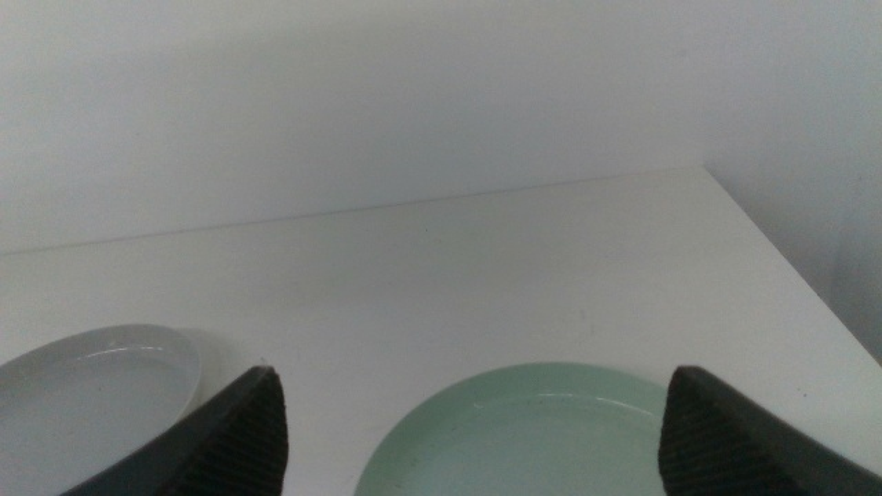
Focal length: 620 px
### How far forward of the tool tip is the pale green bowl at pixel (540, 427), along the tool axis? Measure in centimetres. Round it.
Approx. 19 centimetres

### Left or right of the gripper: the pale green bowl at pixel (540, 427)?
Right

